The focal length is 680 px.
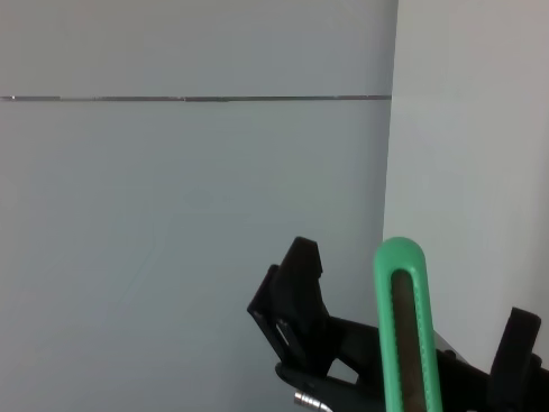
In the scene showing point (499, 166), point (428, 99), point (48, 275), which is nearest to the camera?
point (499, 166)

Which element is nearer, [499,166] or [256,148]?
[499,166]

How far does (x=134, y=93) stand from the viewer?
0.680 meters

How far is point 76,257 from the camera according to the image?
70.8cm

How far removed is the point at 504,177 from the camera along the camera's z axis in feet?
1.601

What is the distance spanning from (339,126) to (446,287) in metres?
0.223

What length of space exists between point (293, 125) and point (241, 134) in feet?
0.181

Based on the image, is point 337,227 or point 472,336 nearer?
point 472,336

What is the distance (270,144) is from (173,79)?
4.68 inches

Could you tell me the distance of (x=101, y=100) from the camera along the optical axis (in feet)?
2.219

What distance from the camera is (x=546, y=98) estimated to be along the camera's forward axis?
439 mm

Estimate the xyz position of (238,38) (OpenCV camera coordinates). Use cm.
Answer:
(-3.6, -16.6, 68.4)

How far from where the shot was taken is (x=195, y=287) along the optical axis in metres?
0.739

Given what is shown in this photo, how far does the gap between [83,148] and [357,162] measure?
0.287m

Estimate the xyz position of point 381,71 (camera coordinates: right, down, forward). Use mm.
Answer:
(111, -140, 718)

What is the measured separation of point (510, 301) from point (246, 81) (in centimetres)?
34.7

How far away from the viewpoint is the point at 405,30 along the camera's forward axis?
0.664 meters

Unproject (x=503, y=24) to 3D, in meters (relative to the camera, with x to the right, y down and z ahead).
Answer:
(0.160, -0.127, 0.489)

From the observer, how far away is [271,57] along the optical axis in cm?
69.4

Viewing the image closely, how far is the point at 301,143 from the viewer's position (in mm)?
721

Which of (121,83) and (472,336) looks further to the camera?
(121,83)

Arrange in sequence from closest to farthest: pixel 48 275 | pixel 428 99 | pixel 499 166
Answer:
pixel 499 166, pixel 428 99, pixel 48 275

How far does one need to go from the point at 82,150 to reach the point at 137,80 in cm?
9.0
